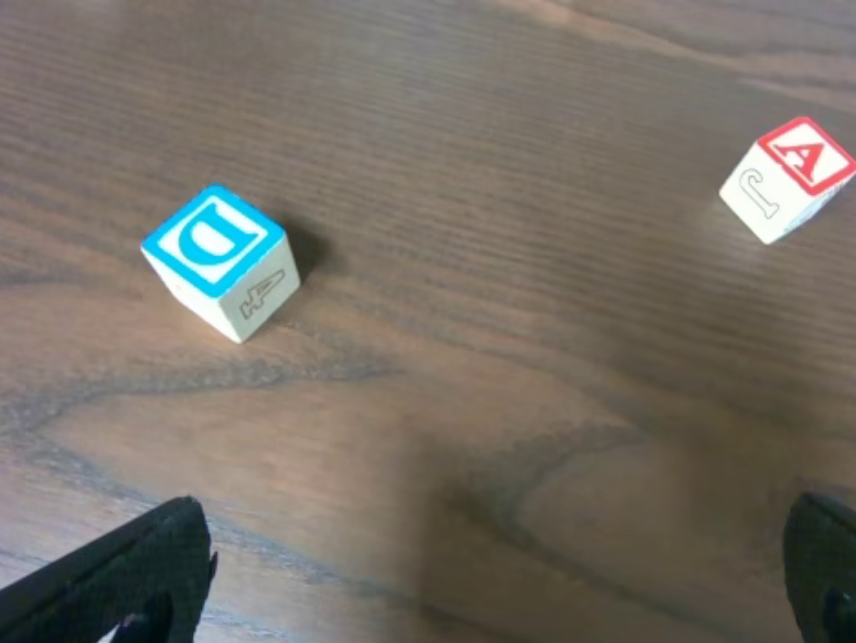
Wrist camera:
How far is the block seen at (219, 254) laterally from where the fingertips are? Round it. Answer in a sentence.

Relative to the jaws, the side-to-side position of the block seen at (219, 254) is 8 centimeters to the left.

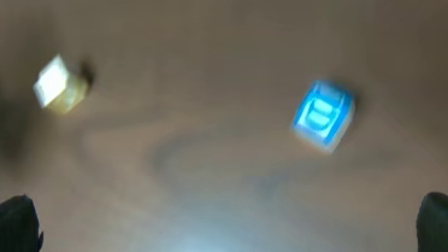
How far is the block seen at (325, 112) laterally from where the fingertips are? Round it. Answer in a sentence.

Relative to the jaws, the side-to-side position of the block seen at (325, 112) is 7 centimeters to the right.

